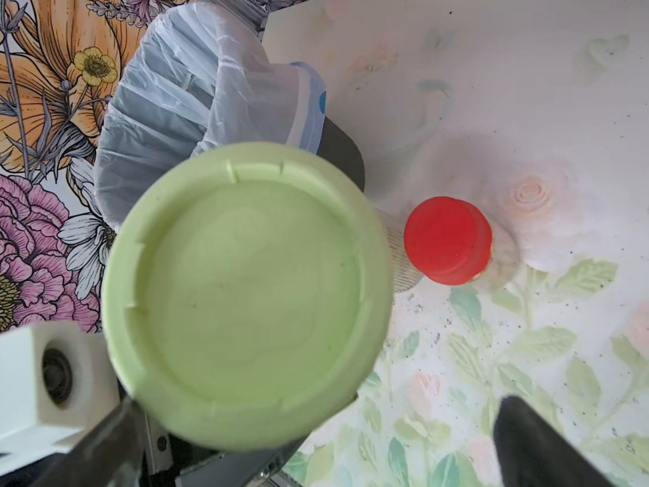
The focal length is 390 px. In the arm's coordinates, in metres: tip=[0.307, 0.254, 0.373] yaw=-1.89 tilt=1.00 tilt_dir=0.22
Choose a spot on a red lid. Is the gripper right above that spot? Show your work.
Red lid: pixel (449, 239)
Going straight down, the gripper lands at: (321, 414)
Offset right in the picture: about -0.051 m, ignoring height (the point only appears right of the landing spot because of the viewpoint)
Offset up in the picture: about 0.091 m
Picture right, in the arm's axes = (cos(yaw), sin(yaw)) = (cos(-1.89), sin(-1.89)) = (-0.314, -0.949)
Picture up, in the arm's axes = (-sin(yaw), cos(yaw)) = (0.949, -0.314)
Move = offset right * picture right + offset up * picture up = -0.051 * (-0.314, -0.949) + 0.091 * (0.949, -0.314) = (0.102, 0.020) m
Target = tip + move = (0.307, 0.254) + (0.102, 0.020) = (0.409, 0.274) m
Distance to move = sqrt(0.102^2 + 0.020^2) = 0.104 m
Lined up (within 0.02 m)? 0.104 >= 0.02, so no
